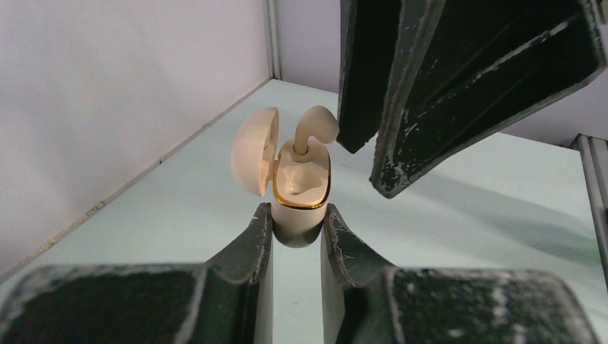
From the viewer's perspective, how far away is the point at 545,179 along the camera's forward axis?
53.9 cm

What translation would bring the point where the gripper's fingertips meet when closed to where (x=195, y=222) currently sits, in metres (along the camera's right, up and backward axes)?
(-0.172, -0.059, -0.332)

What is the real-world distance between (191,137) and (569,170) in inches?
29.03

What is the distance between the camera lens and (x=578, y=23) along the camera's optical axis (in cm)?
8.7

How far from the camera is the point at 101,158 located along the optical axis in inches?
19.86

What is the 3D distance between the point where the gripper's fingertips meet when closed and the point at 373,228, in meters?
0.340

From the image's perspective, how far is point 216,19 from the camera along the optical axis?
2.082ft

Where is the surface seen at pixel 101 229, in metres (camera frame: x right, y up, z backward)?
(-0.316, -0.089, -0.472)

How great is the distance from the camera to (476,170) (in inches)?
21.97

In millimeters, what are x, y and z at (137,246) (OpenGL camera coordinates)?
(-247, -109, -448)

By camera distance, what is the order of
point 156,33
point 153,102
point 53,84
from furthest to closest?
1. point 153,102
2. point 156,33
3. point 53,84

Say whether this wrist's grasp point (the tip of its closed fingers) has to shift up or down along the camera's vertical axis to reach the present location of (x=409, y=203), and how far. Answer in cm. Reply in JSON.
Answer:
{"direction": "down", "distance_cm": 3.2}

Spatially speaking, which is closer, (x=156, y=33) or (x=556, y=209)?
(x=556, y=209)

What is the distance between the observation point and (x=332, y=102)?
0.745m

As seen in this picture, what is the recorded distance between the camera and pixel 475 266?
41.7 cm

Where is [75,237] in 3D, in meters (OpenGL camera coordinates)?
(-0.347, -0.098, -0.460)

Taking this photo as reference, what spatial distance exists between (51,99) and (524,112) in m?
0.534

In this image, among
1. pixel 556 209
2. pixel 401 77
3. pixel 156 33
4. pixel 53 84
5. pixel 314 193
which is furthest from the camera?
pixel 156 33

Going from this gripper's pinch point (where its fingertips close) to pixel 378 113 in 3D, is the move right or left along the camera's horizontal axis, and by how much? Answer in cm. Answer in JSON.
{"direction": "right", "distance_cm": 3.7}

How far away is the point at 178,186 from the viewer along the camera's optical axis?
0.539 meters

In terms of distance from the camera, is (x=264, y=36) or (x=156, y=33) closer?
(x=156, y=33)

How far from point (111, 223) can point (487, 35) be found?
1.778ft

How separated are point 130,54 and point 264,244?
1.733 ft

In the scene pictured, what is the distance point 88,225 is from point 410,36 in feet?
1.804

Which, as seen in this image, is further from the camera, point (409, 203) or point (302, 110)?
point (302, 110)

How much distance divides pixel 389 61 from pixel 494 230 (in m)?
0.426

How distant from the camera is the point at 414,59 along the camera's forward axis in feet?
0.301
